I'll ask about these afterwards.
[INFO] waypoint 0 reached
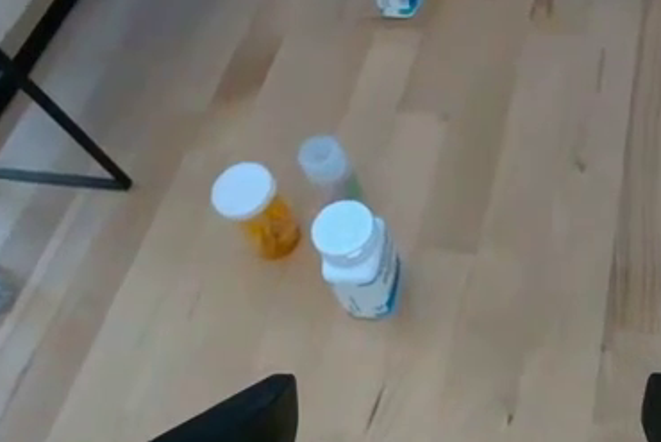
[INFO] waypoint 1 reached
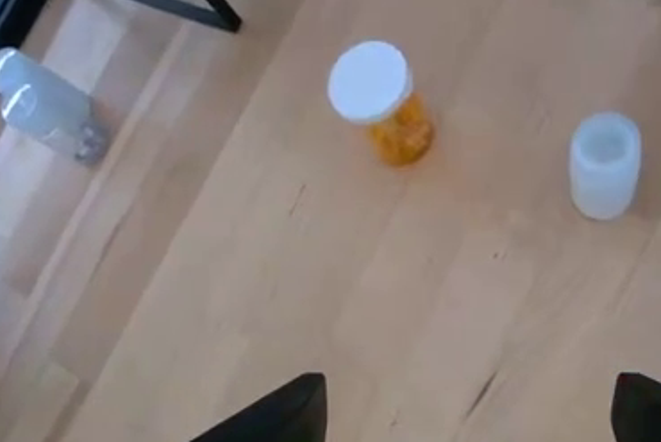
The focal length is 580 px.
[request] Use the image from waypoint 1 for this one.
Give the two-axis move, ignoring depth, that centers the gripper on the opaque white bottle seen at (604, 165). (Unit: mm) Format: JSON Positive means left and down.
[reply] {"left_mm": -77, "down_mm": -26}
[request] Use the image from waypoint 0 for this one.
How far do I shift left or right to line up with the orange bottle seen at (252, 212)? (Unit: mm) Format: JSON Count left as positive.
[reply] {"left_mm": 123}
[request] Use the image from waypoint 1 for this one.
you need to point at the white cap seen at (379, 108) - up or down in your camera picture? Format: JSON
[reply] {"answer": "up"}
